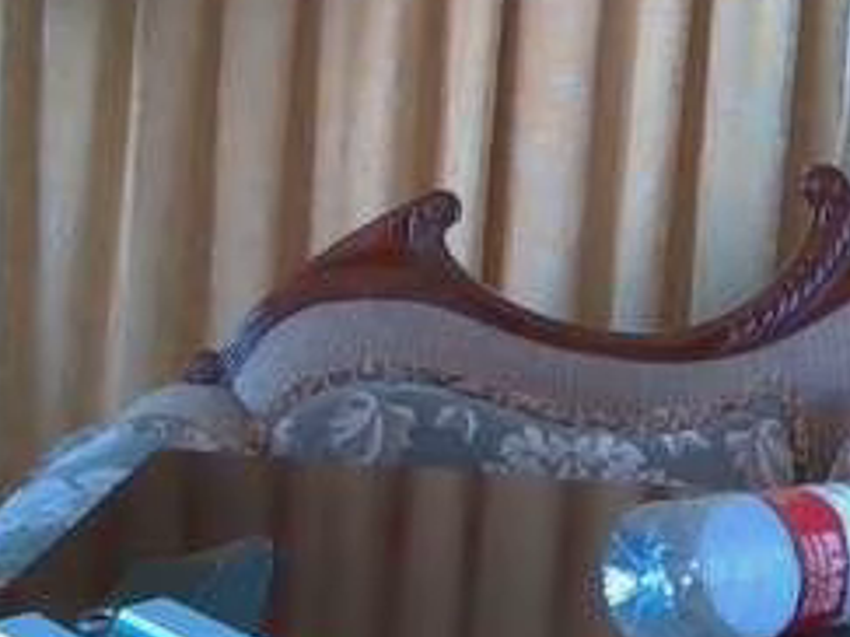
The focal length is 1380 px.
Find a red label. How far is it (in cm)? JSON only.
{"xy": [816, 526], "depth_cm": 58.7}
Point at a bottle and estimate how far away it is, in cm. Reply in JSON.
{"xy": [708, 575], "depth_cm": 56.4}
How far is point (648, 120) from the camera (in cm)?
248.9
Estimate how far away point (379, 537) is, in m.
0.69
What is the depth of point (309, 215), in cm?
253.8
